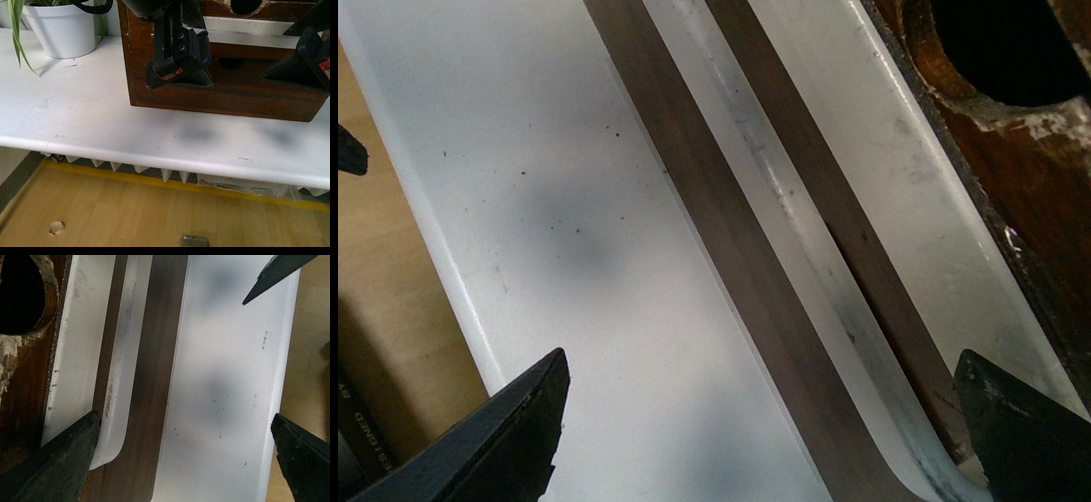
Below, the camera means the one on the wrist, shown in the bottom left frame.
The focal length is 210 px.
- Where is the handle near x=123, y=357 relative to my fingertips, in my own frame?
[a] left: 3 centimeters, then up: 3 centimeters, then forward: 1 centimeter
[b] right: 3 centimeters, then up: 3 centimeters, then forward: 1 centimeter
[c] right: 3 centimeters, then down: 3 centimeters, then forward: 1 centimeter
[d] left: 3 centimeters, then down: 3 centimeters, then forward: 1 centimeter
- a
